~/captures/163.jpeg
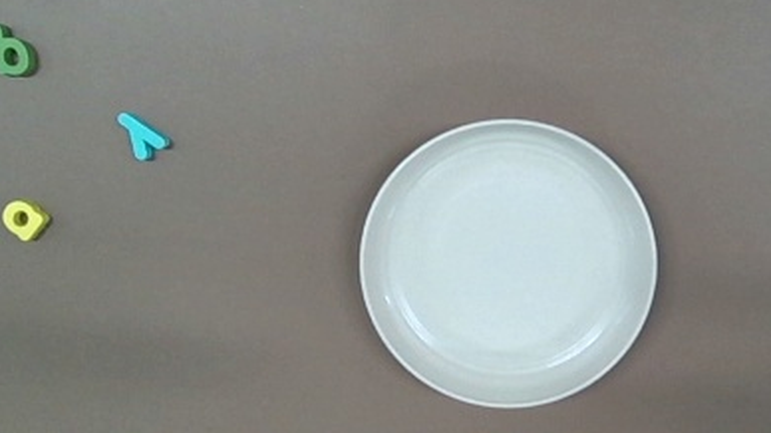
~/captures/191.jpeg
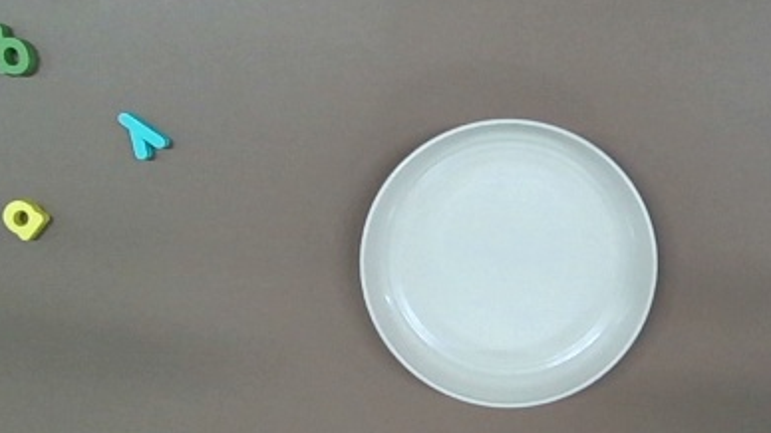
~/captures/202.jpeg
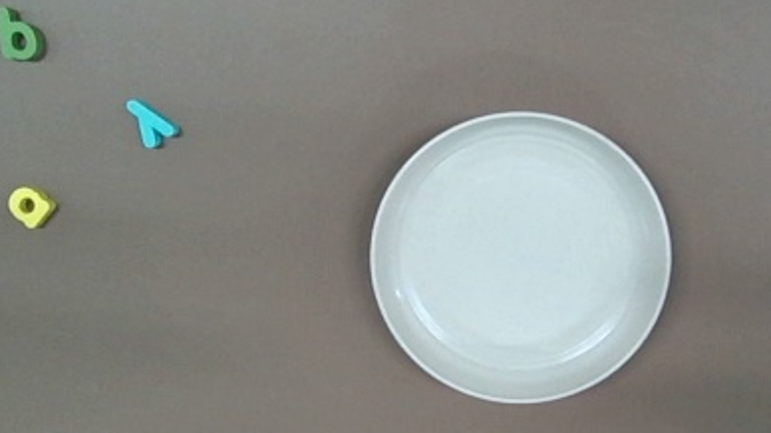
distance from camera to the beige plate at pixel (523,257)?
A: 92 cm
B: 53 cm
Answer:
B
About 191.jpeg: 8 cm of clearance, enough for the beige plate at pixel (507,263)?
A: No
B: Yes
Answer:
A
